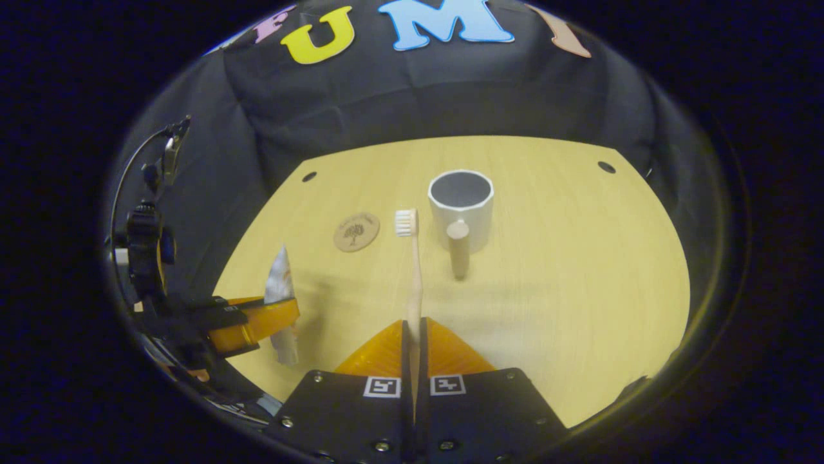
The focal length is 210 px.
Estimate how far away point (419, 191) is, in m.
0.41
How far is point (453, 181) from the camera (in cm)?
25.4
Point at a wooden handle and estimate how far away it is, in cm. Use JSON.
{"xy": [459, 229], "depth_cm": 18.8}
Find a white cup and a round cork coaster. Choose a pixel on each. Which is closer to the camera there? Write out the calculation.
White cup: pixel (461, 192), depth ~ 26.4 cm
Round cork coaster: pixel (356, 232), depth ~ 36.8 cm
Depths: 26.4 < 36.8
Answer: white cup
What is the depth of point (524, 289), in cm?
22.6
